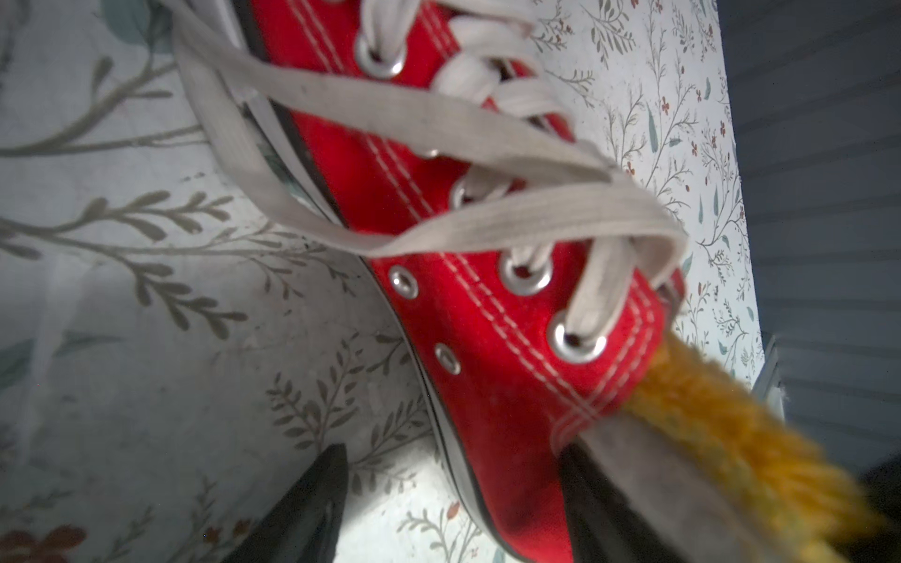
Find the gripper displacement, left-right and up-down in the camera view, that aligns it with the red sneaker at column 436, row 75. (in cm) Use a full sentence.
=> Relative to where the gripper currently aims, the red sneaker at column 436, row 75 lies 0.3cm left and 9.4cm up.
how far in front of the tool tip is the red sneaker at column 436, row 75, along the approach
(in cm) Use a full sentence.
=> Along the tool axis, the red sneaker at column 436, row 75 sits beyond the tool tip by 1.1cm.
